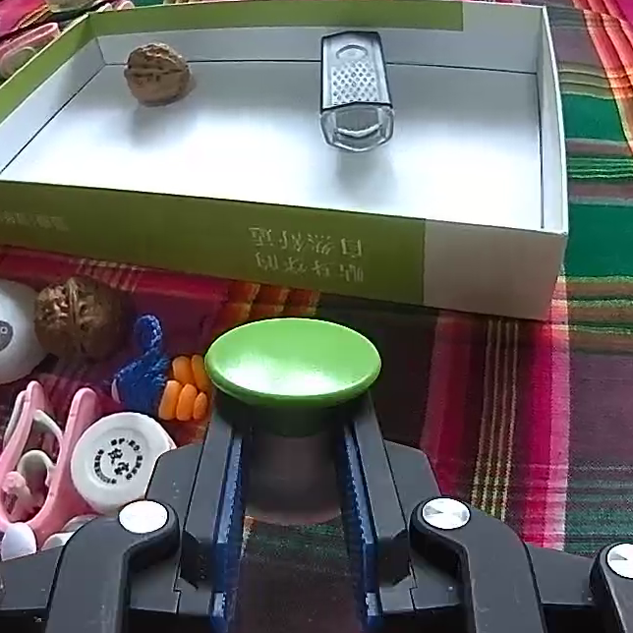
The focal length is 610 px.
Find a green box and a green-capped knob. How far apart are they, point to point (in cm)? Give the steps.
Green box: pixel (226, 180), depth ≈ 23.4 cm
Green-capped knob: pixel (291, 362), depth ≈ 10.8 cm
Difference across the image ≈ 5.2 cm
Depth difference = 23.4 − 10.8 = 12.6 cm
Total distance = √(difference across the image² + depth difference²) = √(5.2² + 12.6²) = 13.6 cm
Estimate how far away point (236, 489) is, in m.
0.087
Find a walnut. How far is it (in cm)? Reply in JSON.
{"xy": [84, 322], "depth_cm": 16.7}
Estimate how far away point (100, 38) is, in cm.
31.6
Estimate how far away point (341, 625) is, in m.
0.116
